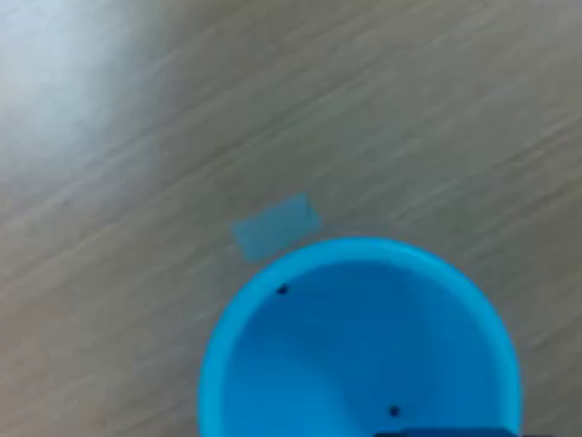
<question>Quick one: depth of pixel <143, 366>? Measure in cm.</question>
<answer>29.0cm</answer>
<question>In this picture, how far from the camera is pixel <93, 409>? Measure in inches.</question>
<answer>11.4in</answer>
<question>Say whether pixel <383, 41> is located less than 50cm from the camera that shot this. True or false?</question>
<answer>true</answer>
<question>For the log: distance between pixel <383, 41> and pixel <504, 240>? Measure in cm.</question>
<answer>9.5cm</answer>
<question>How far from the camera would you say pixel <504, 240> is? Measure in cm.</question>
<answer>29.4cm</answer>
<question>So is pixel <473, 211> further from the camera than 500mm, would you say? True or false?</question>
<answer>false</answer>
